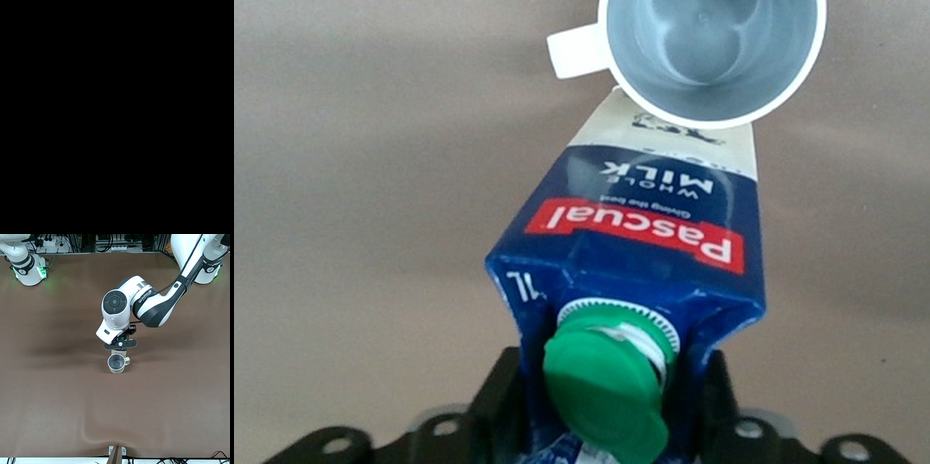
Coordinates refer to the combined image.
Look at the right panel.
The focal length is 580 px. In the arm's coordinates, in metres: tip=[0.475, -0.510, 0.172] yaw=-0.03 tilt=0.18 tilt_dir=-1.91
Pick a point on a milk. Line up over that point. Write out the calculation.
Milk: at (637, 228)
Going straight down, the gripper lands at: (612, 400)
Error right in the image ~ 0.007 m
Error up in the image ~ 0.050 m
Image right, in the arm's axes = (cos(yaw), sin(yaw)) = (cos(-0.03), sin(-0.03)) = (1.000, -0.030)
Image up, in the arm's axes = (-sin(yaw), cos(yaw)) = (0.030, 1.000)
Move = error right * image right + error up * image up = 0.007 * (1.000, -0.030) + 0.050 * (0.030, 1.000) = (0.009, 0.050) m
Goal = tip + move = (0.475, -0.510) + (0.009, 0.050) = (0.484, -0.460) m
Length of the move = sqrt(0.009**2 + 0.050**2) = 0.051 m
Lined up before the move (within 0.02 m)? 0.051 >= 0.02, so no
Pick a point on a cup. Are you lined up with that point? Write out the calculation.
Cup: at (710, 12)
Going straight down, the gripper lands at: (612, 400)
Error right in the image ~ 0.035 m
Error up in the image ~ 0.109 m
Image right, in the arm's axes = (cos(yaw), sin(yaw)) = (cos(-0.03), sin(-0.03)) = (1.000, -0.030)
Image up, in the arm's axes = (-sin(yaw), cos(yaw)) = (0.030, 1.000)
Move = error right * image right + error up * image up = 0.035 * (1.000, -0.030) + 0.109 * (0.030, 1.000) = (0.038, 0.108) m
Goal = tip + move = (0.475, -0.510) + (0.038, 0.108) = (0.513, -0.402) m
Length of the move = sqrt(0.038**2 + 0.108**2) = 0.114 m
Lined up (within 0.02 m)? 0.114 >= 0.02, so no
